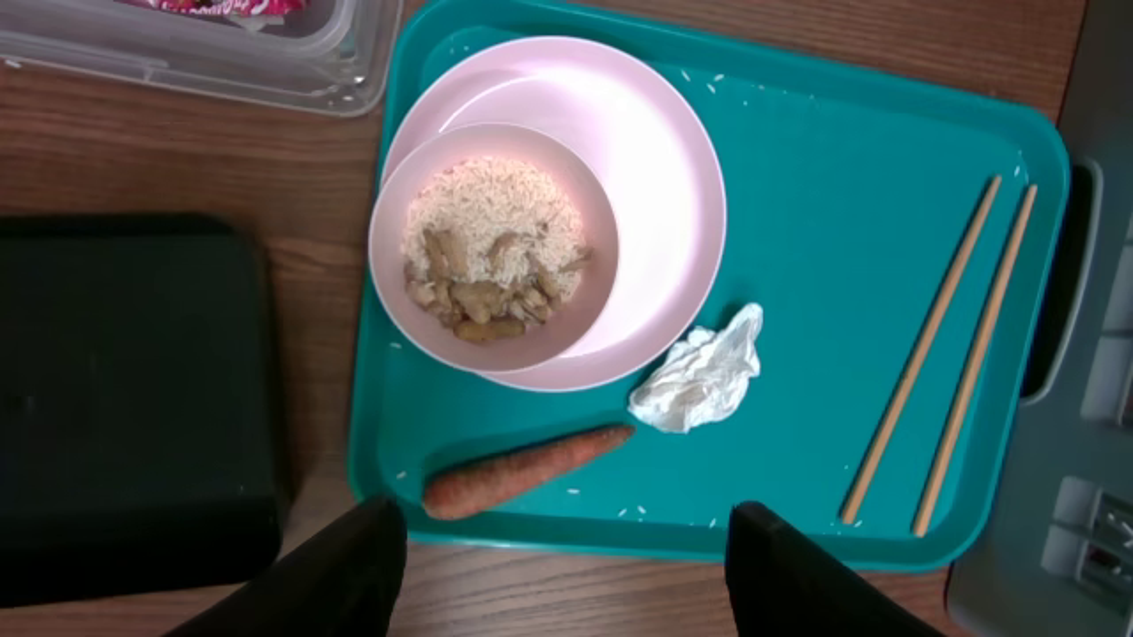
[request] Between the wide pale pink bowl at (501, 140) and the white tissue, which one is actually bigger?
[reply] wide pale pink bowl
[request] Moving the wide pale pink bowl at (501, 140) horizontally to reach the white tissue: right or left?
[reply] right
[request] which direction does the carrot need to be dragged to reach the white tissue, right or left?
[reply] right
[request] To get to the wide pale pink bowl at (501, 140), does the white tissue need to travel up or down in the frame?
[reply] up
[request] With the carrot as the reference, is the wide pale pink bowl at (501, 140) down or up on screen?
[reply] up
